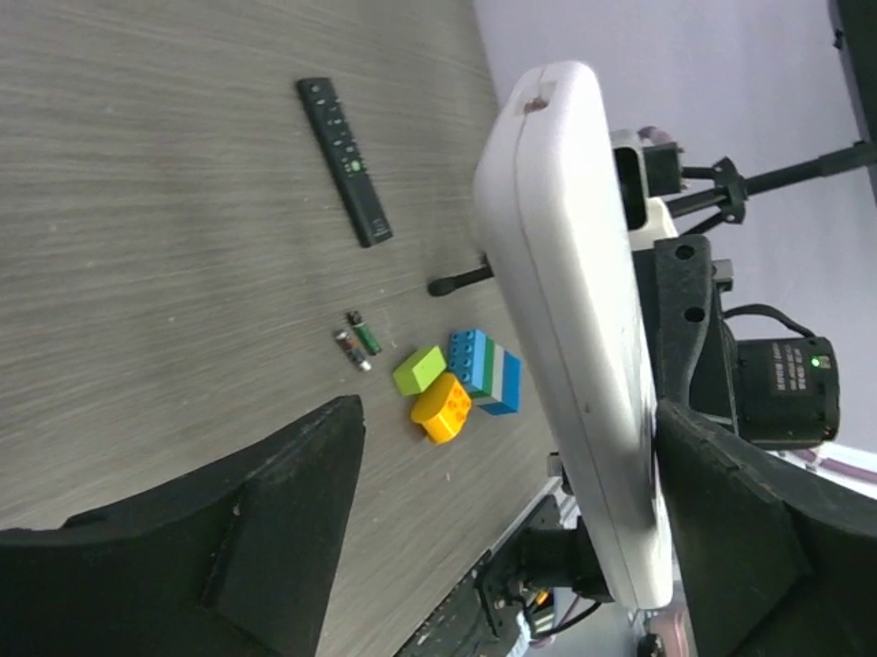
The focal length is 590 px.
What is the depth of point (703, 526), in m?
0.108
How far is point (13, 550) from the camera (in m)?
0.045
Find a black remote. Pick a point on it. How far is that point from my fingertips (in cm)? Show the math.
Where the fingertips would meet: at (504, 403), depth ≈ 14.9 cm
Black remote: at (317, 89), depth ≈ 50.8 cm
Ahead = object depth − fingertip depth = 50.8 − 14.9 = 35.9 cm
Right of the fingertips ≈ -16.9 cm
Down from the fingertips ≈ -22.6 cm
Distance = √(ahead² + right² + down²) = √(35.9² + (-16.9)² + (-22.6)²) = 45.7 cm
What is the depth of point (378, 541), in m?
0.492
